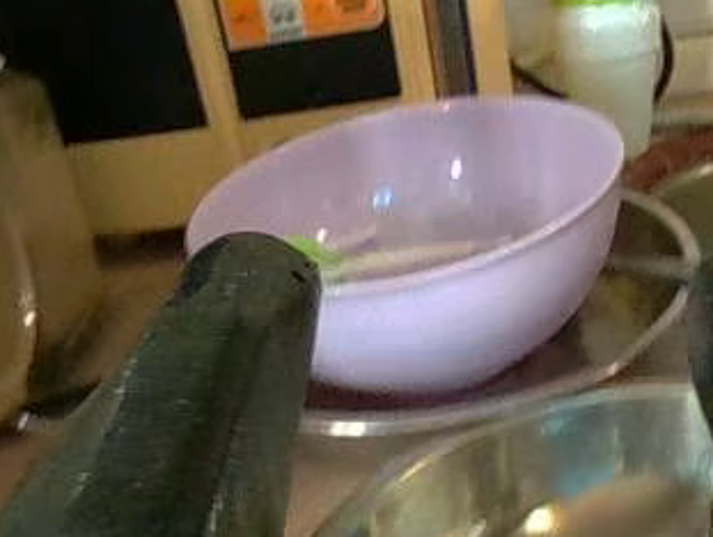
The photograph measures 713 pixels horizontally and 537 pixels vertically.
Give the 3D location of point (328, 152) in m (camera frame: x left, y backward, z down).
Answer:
(0.010, -0.354, -0.044)

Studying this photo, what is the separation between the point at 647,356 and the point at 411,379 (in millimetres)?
67

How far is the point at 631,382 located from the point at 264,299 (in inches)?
6.62

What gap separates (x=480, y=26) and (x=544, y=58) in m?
0.112

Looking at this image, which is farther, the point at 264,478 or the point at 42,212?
the point at 42,212

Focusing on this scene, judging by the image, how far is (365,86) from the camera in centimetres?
39.0

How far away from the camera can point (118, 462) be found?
67 millimetres

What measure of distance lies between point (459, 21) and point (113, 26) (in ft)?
0.466

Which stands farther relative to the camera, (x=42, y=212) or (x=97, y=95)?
(x=97, y=95)

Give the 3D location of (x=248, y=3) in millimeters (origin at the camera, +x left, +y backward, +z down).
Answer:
(43, -378, -108)

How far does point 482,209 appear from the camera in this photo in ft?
1.108

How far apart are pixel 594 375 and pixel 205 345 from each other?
177 mm

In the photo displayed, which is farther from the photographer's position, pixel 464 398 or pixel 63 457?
pixel 464 398

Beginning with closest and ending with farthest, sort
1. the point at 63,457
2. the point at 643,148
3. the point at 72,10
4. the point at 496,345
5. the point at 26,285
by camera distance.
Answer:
1. the point at 63,457
2. the point at 496,345
3. the point at 26,285
4. the point at 72,10
5. the point at 643,148

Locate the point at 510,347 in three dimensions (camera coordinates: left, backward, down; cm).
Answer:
(-4.4, -26.6, 2.3)

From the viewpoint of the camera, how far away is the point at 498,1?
1.252 feet

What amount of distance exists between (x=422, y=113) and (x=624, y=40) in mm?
133

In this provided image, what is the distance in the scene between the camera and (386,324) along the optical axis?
0.813 ft

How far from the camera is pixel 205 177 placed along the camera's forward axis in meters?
0.409

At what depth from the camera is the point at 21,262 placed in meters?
0.325

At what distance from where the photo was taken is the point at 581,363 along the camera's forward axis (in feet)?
0.891

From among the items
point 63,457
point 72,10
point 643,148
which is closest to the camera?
point 63,457

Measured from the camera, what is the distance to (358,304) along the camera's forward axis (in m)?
0.245
